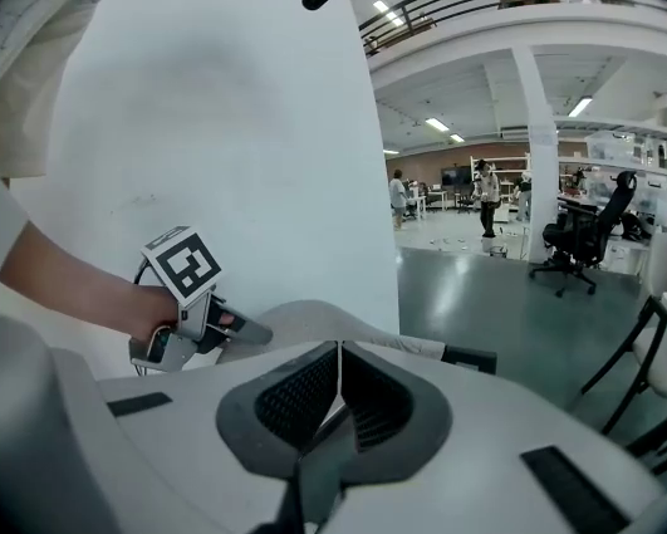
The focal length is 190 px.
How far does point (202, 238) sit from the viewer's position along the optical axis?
7.98 inches

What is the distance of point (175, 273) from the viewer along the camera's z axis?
173mm

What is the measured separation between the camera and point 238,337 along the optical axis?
0.791ft

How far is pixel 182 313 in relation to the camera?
177mm

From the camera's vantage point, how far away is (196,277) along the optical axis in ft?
0.622

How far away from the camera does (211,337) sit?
230 mm

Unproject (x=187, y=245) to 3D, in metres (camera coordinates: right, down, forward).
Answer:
(-0.166, -0.022, 0.187)

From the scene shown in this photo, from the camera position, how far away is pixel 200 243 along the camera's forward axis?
0.653ft

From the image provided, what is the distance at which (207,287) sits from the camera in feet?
0.645

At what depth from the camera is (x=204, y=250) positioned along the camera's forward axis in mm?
201
